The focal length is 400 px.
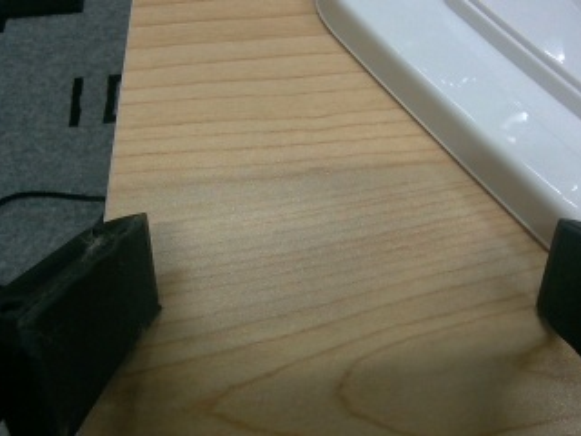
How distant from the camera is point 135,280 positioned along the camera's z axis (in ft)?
0.255

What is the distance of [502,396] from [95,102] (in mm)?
1015

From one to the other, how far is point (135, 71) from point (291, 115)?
0.055 m

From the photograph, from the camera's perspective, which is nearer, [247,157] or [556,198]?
[556,198]

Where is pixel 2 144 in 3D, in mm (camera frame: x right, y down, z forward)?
(-625, -160, 885)

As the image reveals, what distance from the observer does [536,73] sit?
12.0 centimetres

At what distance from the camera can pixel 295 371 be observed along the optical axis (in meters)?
0.093

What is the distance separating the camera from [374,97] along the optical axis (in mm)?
125

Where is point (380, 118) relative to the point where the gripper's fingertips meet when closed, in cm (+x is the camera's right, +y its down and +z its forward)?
(1.3, -3.8, 0.9)

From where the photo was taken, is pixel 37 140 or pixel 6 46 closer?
pixel 37 140

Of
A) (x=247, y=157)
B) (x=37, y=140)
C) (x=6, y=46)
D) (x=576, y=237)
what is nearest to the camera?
(x=576, y=237)

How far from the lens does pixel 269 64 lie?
13.2 cm

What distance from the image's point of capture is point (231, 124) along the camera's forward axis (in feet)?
0.403

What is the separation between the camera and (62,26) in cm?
103.1

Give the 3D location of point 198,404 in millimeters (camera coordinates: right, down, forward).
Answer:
(-21, 42, 91)

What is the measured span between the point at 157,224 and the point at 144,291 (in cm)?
3.2

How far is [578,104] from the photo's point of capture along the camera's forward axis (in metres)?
0.115

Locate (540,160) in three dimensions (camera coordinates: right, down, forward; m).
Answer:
(0.066, -0.015, 0.101)

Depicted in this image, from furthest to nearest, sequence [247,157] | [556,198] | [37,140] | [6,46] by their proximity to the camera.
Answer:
1. [6,46]
2. [37,140]
3. [247,157]
4. [556,198]

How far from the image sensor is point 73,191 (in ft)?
2.714

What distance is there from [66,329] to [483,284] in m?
0.092

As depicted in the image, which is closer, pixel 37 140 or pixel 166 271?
pixel 166 271

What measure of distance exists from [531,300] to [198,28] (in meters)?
0.136

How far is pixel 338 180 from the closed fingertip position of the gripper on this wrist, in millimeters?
18

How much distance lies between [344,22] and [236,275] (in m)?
0.089

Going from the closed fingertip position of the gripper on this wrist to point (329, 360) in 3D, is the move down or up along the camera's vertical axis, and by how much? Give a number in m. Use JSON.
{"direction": "down", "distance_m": 0.026}

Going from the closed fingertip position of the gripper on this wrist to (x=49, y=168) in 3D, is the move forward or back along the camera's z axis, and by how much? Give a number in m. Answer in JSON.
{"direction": "forward", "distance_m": 0.741}
